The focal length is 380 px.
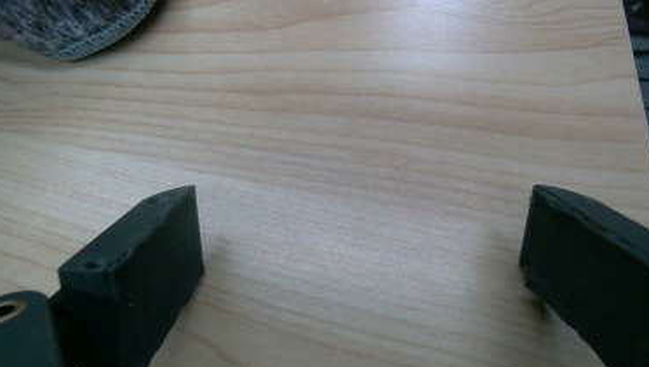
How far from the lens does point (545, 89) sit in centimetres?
12.8

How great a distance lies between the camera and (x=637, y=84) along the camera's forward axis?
128 mm

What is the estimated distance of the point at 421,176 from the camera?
0.113m

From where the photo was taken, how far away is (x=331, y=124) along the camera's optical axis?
123mm

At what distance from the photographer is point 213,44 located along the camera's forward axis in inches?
5.54

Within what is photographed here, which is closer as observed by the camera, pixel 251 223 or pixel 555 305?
pixel 555 305

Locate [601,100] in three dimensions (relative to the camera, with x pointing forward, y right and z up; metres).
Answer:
(0.125, 0.094, 0.028)

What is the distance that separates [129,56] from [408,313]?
0.129 meters

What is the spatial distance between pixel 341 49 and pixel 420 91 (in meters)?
0.033

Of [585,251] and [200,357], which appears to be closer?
[585,251]

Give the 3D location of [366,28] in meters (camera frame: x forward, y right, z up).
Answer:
(0.143, 0.016, 0.059)

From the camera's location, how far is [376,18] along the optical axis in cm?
14.6

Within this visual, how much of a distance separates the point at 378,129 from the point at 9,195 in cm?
11.3

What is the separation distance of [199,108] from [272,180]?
3.8 cm

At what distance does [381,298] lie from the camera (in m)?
0.097

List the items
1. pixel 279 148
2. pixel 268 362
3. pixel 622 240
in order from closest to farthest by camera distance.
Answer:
pixel 622 240 < pixel 268 362 < pixel 279 148

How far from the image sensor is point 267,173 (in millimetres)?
115

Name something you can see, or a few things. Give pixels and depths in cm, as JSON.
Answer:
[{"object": "cloth", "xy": [66, 13], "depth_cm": 12.6}]
